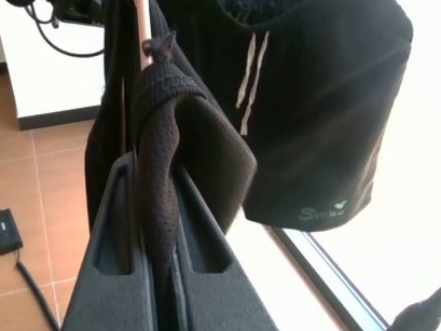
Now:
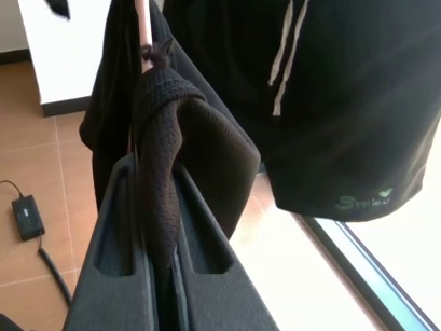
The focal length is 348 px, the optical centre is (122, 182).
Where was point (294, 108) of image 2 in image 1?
[259, 128]
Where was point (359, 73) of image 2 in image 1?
[314, 99]
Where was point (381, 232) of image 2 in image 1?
[342, 240]
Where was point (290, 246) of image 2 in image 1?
[260, 255]
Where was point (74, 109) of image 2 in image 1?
[52, 123]
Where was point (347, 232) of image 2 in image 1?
[312, 241]
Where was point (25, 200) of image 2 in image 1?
[2, 213]
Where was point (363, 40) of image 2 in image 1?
[316, 71]
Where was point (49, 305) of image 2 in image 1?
[28, 318]
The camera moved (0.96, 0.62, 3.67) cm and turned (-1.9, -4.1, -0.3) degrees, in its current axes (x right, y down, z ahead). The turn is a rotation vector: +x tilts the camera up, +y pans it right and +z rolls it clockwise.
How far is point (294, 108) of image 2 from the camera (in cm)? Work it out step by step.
In image 1: (259, 128)
Lens distortion: small
Corrected for the turn = (259, 128) rotated by (1.9, 4.1, 0.3) degrees = (290, 115)
Parallax in y = 115 - 108 = 7 px, too small to triangulate
Depth by eye ≈ 58.1 cm
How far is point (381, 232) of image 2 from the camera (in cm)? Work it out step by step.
In image 1: (342, 240)
Lens distortion: small
Corrected for the turn = (342, 240) rotated by (1.9, 4.1, 0.3) degrees = (377, 232)
Parallax in x = 377 - 381 = -4 px, too small to triangulate
Depth by eye ≈ 125.7 cm
